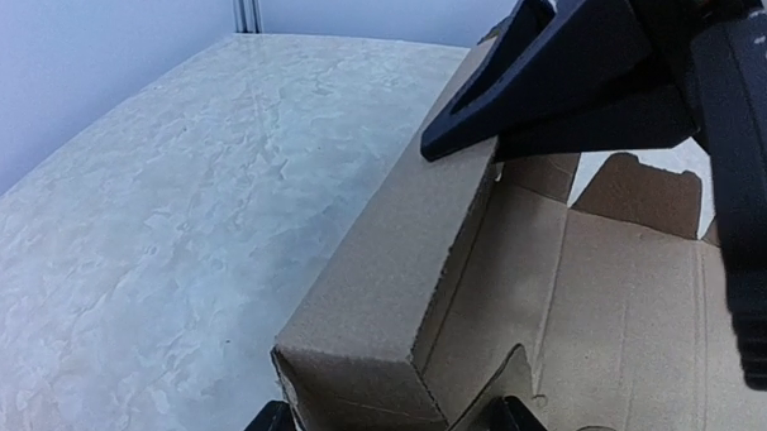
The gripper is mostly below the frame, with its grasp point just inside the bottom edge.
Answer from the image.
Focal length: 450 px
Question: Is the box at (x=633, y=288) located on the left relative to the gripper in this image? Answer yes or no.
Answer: no

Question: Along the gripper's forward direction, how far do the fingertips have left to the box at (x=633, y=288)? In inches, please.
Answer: 3.8 inches

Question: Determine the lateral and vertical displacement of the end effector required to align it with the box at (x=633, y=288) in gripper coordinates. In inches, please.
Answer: 4.9 inches right and 1.6 inches down

